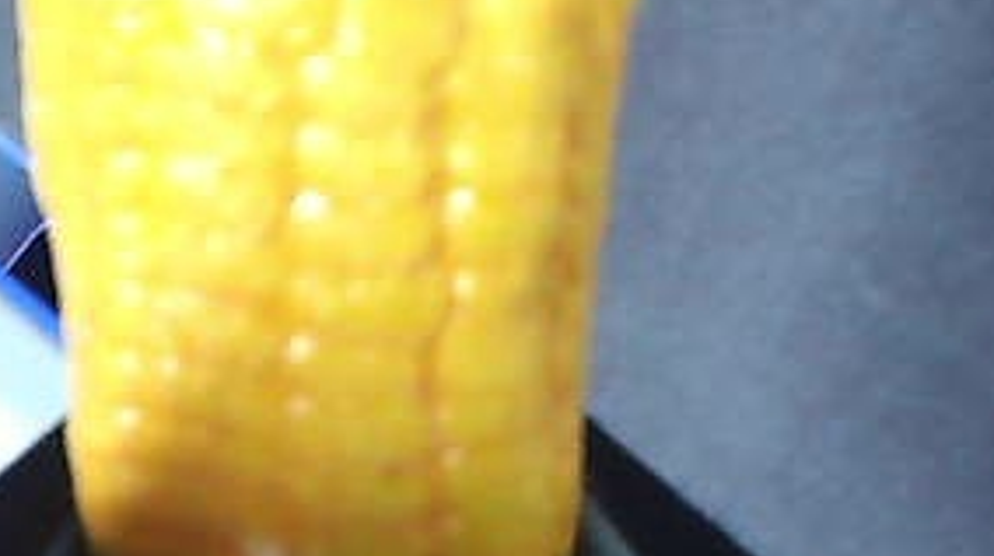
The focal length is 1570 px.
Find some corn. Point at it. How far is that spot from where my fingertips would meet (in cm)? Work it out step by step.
Where the fingertips would meet: pixel (358, 513), depth ≈ 12.3 cm
Corn: pixel (337, 180), depth ≈ 9.1 cm
Ahead = object depth - fingertip depth = 9.1 - 12.3 = -3.2 cm
Right of the fingertips ≈ -0.1 cm
Down from the fingertips ≈ -2.7 cm
Distance = sqrt(ahead^2 + right^2 + down^2) = sqrt((-3.2)^2 + (-0.1)^2 + (-2.7)^2) = 4.2 cm
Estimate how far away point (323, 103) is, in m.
0.090
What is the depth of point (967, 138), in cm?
30.9
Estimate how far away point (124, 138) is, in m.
0.092
